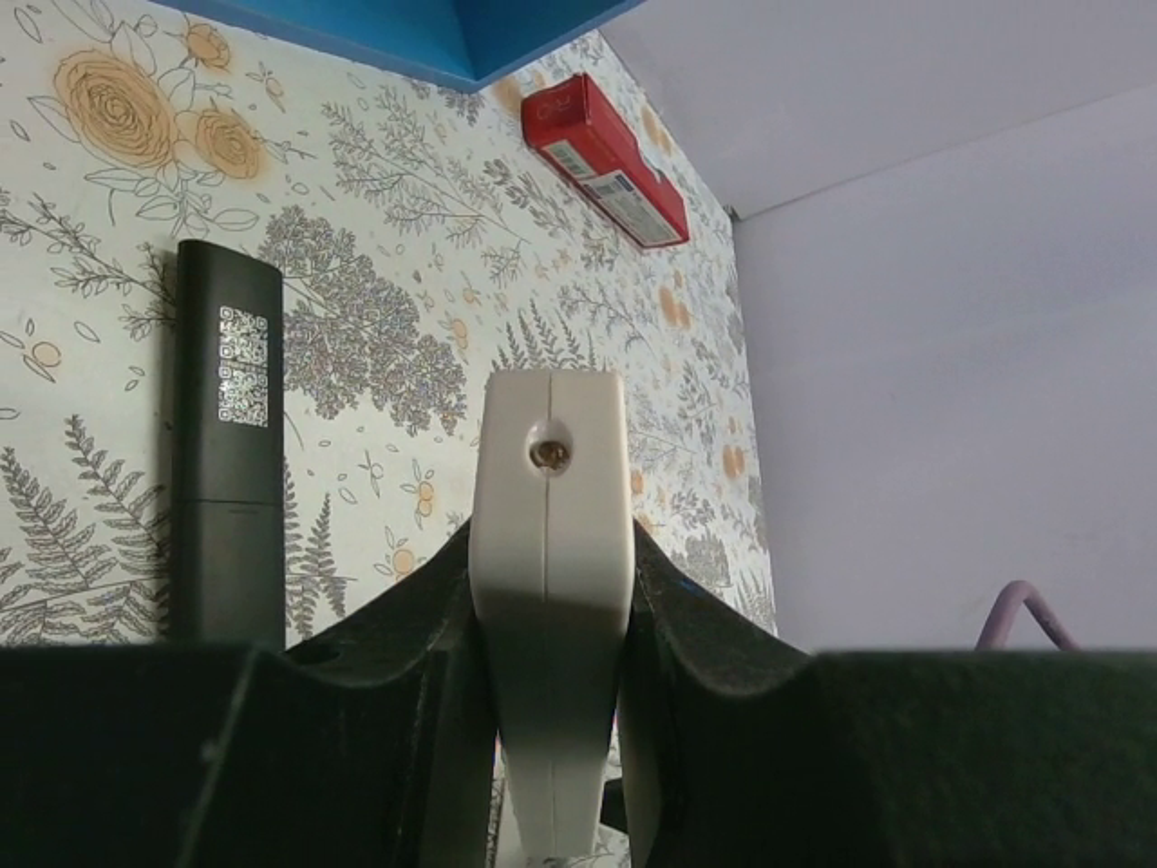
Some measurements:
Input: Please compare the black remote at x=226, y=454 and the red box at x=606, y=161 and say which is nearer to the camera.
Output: the black remote
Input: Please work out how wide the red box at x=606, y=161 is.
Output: 0.056 m
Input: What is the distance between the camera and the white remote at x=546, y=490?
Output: 0.090 m
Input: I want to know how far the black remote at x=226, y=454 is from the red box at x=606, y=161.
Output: 0.366 m
